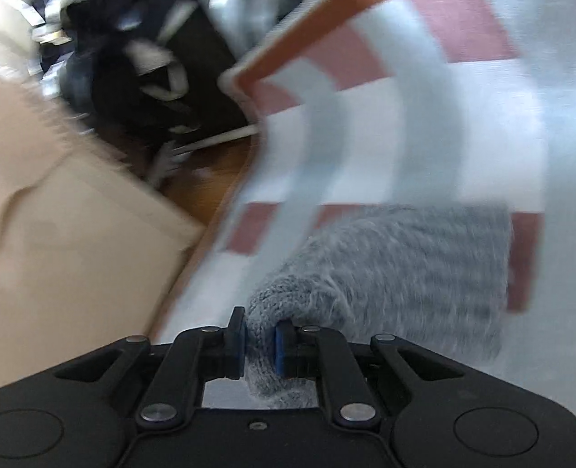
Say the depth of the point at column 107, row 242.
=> around 40.3 cm
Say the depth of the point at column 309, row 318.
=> around 11.9 cm
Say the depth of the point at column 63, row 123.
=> around 34.7 cm
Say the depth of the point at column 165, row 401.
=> around 5.8 cm
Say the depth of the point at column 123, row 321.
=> around 41.7 cm
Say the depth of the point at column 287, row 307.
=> around 11.7 cm
